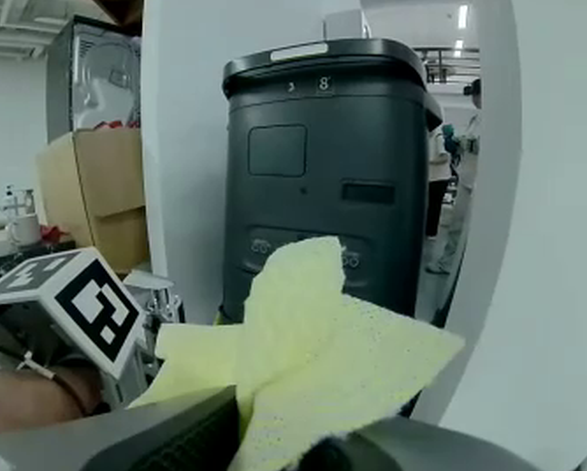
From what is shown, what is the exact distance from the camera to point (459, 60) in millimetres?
4617

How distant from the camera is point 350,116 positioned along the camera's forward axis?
1.882 ft

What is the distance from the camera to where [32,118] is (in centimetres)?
196.7

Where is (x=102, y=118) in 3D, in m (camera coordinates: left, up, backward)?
(1.055, 0.693, -1.213)

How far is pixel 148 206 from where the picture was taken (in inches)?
30.21

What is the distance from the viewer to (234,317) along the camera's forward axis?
2.644 feet

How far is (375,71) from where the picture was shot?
1.764 ft

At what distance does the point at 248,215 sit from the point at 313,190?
19.3 cm

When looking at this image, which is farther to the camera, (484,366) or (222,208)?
(222,208)

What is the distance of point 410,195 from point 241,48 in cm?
88.4

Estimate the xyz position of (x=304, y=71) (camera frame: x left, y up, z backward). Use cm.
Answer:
(-3.4, 37.6, -56.3)

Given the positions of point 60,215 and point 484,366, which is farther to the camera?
point 60,215

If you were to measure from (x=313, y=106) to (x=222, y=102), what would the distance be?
0.47 m

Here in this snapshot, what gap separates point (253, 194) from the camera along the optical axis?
2.258 feet

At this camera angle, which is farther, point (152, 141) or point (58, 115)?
point (58, 115)

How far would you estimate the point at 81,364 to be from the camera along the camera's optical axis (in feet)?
0.35

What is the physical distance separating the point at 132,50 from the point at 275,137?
1.48 meters
